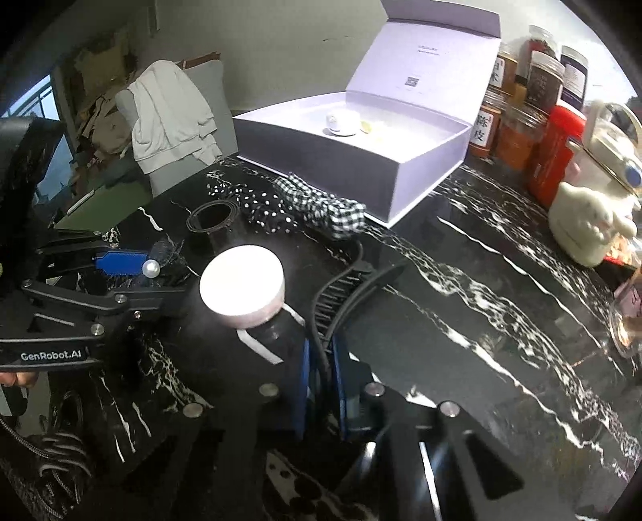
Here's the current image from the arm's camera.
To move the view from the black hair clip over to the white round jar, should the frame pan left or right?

Left.

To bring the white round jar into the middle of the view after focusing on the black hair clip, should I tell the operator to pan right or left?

Left.

